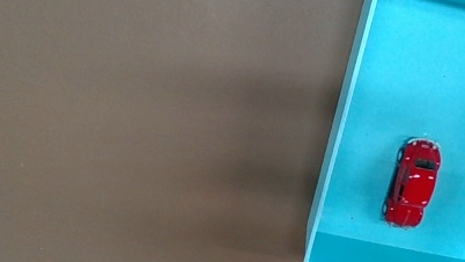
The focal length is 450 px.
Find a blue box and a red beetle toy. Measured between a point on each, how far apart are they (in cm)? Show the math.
Blue box: at (452, 44), depth: about 49.7 cm
Red beetle toy: at (413, 181), depth: about 50.7 cm
Offset in the image plane: about 15.8 cm
Depth offset = 50.7 - 49.7 = 1.0 cm
Straight-line distance = sqrt(offset in the image plane^2 + depth offset^2) = sqrt(15.8^2 + 1.0^2) = 15.8 cm
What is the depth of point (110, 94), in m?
0.52
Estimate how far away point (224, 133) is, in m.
0.53
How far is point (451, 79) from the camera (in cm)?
51.0
